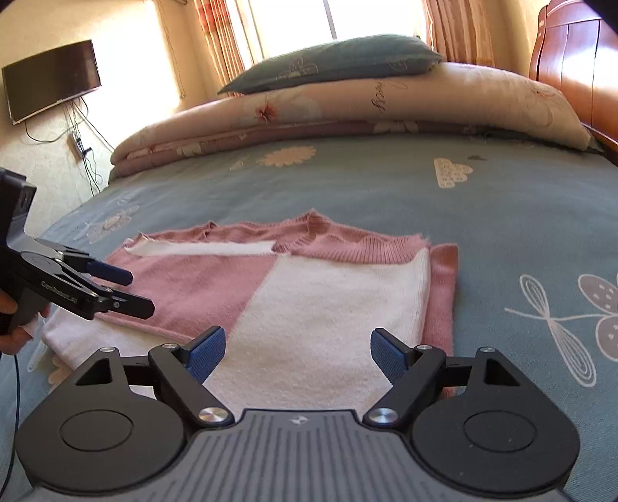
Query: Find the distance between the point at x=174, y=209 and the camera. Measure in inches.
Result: 20.8 in
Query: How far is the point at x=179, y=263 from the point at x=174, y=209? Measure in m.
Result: 0.249 m
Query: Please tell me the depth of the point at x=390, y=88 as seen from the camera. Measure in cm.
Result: 58.0 cm
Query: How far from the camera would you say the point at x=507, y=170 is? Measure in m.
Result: 0.381 m
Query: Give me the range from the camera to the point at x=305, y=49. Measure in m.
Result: 0.699 m
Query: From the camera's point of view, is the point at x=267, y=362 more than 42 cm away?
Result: no
